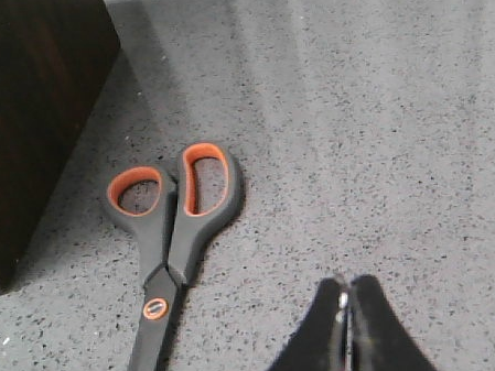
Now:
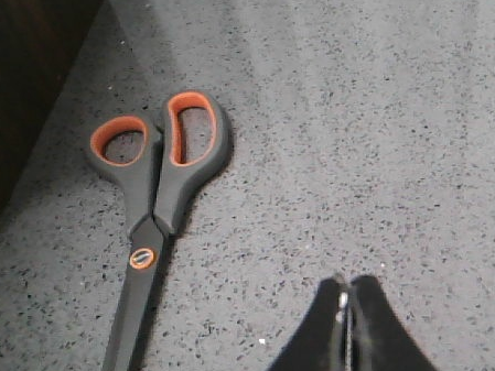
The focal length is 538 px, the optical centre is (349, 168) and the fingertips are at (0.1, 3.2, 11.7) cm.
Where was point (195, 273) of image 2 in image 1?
[207, 324]
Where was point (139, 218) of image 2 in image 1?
[153, 268]
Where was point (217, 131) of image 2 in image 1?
[230, 181]
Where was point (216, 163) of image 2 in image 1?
[228, 213]
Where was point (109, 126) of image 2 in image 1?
[125, 176]
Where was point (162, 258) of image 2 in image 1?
[174, 308]
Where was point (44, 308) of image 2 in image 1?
[58, 358]
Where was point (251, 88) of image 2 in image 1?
[263, 139]
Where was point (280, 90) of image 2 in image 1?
[290, 141]
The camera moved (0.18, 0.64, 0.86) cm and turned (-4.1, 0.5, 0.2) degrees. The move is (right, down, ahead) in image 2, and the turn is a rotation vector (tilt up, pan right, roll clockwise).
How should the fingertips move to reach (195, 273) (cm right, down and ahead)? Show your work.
In image 1: (207, 324)
Lens distortion: small, but there's too little parallax to triangulate reliably
Depth: about 24.4 cm
Right of the camera = (x - centre x) * depth / focal length = (195 - 349) * 24.4 / 538 = -7.0 cm
Down from the camera = (y - centre y) * depth / focal length = (273 - 168) * 24.4 / 538 = 4.8 cm
Offset = (right, down, depth) - fingertips = (-7.0, 4.8, 24.4) - (0.1, 3.2, 11.7) = (-7.1, 1.6, 12.7) cm
Between the fingers? no
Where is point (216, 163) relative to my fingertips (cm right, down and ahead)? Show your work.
In image 1: (228, 213)
Lens distortion: small
With the camera's turn undone = (228, 213) rotated by (4.1, -0.5, -0.2) degrees = (224, 175)
Shift in y = 175 - 163 = 12 px
Pixels from centre = 175 - 168 = 7 px
Depth = (focal length * move down - pixels from centre * move ahead) / shift = (538 * 0.64 - 7 * 0.86) / 12 = (344.32 - 6.02) / 12 = 338.3 / 12 = 28.2 cm
Right of the camera = (x - centre x) * depth / focal length = (216 - 349) * 28.2 / 538 = -7.0 cm
Down from the camera = (y - centre y) * depth / focal length = (163 - 168) * 28.2 / 538 = -0.3 cm
Offset = (right, down, depth) - fingertips = (-7.0, -0.3, 28.2) - (0.1, 3.2, 11.7) = (-7.1, -3.5, 16.5) cm
Between the fingers? no
